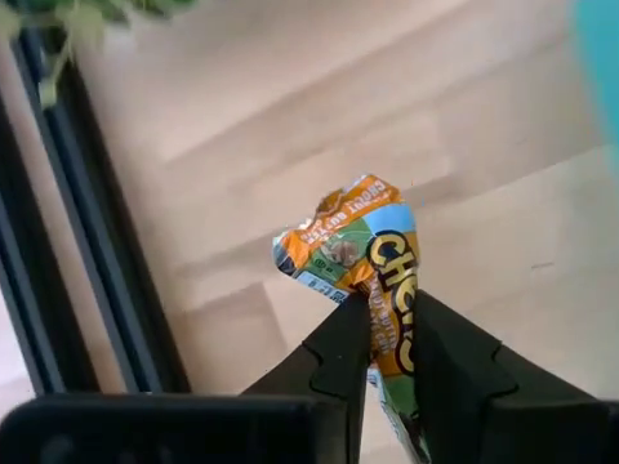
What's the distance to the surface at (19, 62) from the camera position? It's roughly 24.2 cm from the lens.
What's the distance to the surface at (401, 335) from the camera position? It's roughly 7.6 cm from the lens.
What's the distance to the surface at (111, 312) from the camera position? It's roughly 21.7 cm from the lens.
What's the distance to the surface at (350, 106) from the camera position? It's roughly 20.1 cm from the lens.
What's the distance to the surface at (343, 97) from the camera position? It's roughly 20.2 cm from the lens.
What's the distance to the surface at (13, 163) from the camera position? It's roughly 24.7 cm from the lens.
